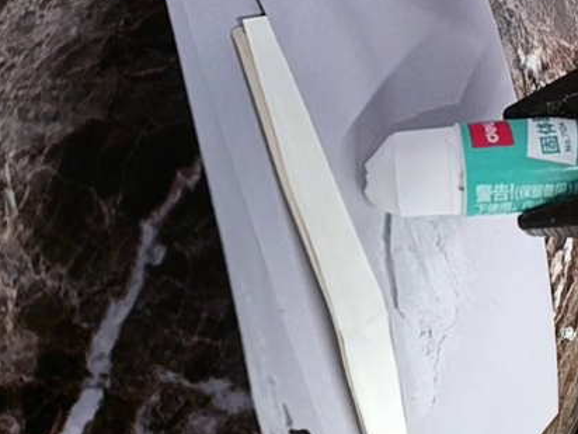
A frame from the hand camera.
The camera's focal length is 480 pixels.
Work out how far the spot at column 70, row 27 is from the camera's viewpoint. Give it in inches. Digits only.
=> 3.3
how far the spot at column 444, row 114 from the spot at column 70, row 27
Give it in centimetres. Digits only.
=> 10.3
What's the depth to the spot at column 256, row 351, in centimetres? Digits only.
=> 10.9
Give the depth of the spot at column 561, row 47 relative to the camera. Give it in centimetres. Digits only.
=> 18.0
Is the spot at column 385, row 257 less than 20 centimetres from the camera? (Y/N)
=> Y
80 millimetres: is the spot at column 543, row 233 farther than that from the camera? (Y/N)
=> Y
